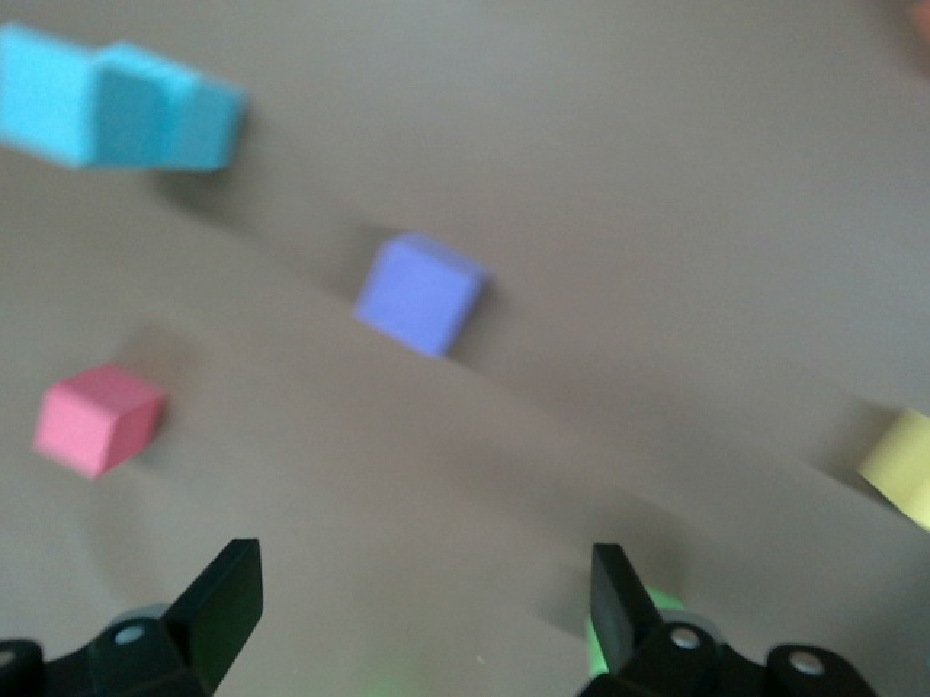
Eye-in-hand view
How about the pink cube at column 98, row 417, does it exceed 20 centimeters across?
No
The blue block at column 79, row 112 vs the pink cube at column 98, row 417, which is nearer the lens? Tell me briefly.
That would be the blue block.
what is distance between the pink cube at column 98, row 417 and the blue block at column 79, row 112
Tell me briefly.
Roughly 23.4 centimeters.
